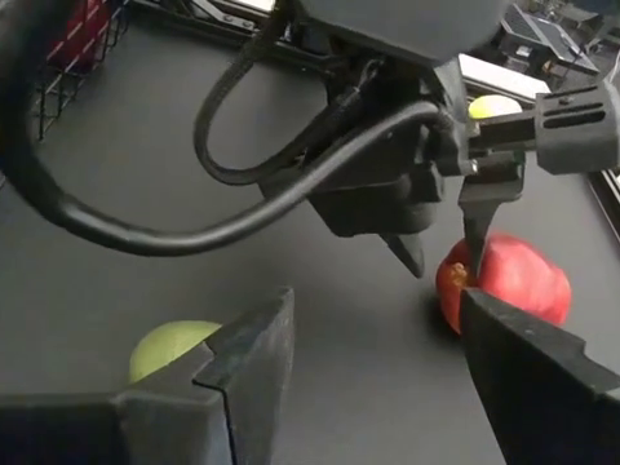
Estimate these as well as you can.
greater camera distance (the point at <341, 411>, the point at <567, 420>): point at <341, 411>
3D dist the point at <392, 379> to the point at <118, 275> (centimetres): 18.0
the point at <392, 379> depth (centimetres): 26.0
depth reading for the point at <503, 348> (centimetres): 7.8
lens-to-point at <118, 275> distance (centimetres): 25.9
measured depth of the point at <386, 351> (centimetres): 27.1
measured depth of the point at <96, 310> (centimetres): 24.3
